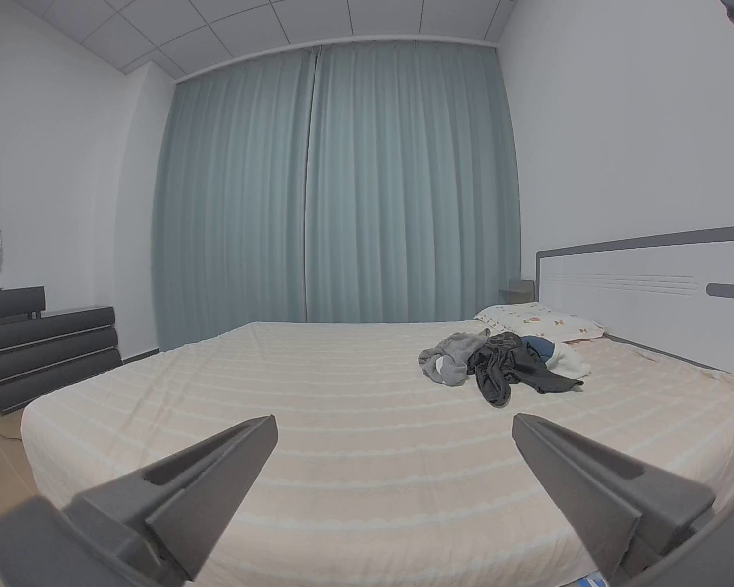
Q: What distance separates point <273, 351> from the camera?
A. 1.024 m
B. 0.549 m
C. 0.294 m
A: A. 1.024 m
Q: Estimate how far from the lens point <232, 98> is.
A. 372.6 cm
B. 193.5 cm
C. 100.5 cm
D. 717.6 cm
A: B. 193.5 cm
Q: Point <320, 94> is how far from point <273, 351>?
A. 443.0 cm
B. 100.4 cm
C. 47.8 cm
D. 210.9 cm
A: D. 210.9 cm
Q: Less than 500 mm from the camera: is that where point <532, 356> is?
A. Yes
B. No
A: B. No
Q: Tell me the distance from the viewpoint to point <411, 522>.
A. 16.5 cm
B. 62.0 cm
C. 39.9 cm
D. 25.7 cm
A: D. 25.7 cm
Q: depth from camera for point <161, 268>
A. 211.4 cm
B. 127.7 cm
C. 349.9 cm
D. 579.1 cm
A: A. 211.4 cm
